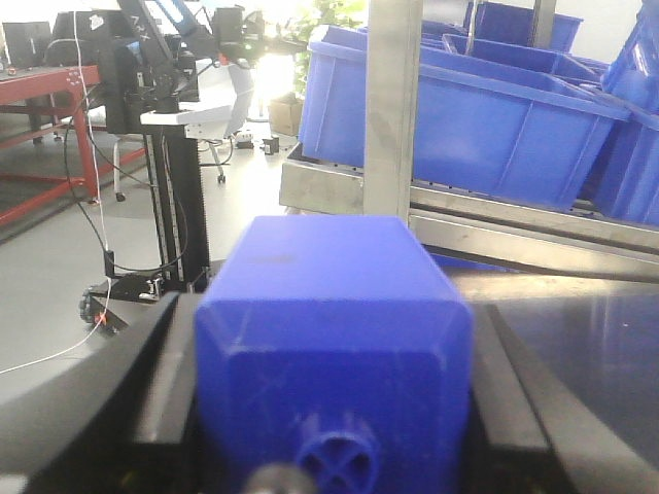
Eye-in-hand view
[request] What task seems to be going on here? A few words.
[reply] Unclear, maybe handling a blue object
[request] Who's closer to the camera, the point at [613, 410] or the black equipment stand at [188, 196]?
[reply] point at [613, 410]
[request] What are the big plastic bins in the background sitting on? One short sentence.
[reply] They're sitting on a metal rack.
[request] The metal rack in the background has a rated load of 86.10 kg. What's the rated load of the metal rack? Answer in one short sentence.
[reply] The metal rack is rated for 86.10 kg.
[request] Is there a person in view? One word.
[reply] No
